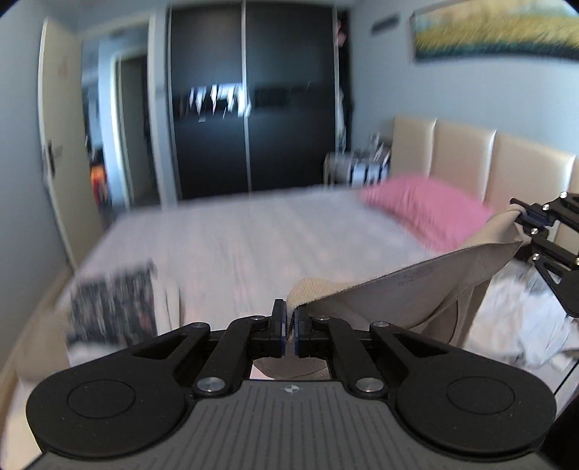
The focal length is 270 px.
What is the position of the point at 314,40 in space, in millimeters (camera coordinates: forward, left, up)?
(2098, -224, 1956)

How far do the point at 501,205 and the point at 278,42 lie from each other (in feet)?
7.529

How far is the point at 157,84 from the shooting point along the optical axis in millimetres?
1914

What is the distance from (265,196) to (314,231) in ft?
2.005

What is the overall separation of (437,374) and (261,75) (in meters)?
2.655

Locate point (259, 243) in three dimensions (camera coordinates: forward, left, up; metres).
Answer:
(1.121, 0.133, -0.012)

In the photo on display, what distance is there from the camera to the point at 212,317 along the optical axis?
0.715 m

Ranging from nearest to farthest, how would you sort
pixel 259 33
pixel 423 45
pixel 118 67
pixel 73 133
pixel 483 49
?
pixel 483 49 → pixel 423 45 → pixel 73 133 → pixel 259 33 → pixel 118 67

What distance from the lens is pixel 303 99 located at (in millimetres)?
2362

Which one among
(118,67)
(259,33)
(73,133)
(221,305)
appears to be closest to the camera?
(221,305)

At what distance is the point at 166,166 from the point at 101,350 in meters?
2.206

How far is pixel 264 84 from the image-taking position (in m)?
2.215

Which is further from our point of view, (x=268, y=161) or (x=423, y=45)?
(x=268, y=161)

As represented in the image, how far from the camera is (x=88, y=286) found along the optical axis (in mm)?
547

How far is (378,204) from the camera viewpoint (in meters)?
1.414

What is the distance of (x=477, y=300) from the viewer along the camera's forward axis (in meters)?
0.232

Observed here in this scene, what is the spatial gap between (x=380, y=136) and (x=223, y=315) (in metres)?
2.045

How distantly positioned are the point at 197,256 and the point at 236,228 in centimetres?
28.0

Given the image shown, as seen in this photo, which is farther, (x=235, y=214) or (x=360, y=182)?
(x=360, y=182)

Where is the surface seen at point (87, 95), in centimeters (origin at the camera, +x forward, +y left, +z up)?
(252.1, 282.3, 202.2)

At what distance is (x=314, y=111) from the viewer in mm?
2438

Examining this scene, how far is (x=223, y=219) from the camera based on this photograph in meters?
1.380

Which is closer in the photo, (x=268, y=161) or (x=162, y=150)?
(x=162, y=150)
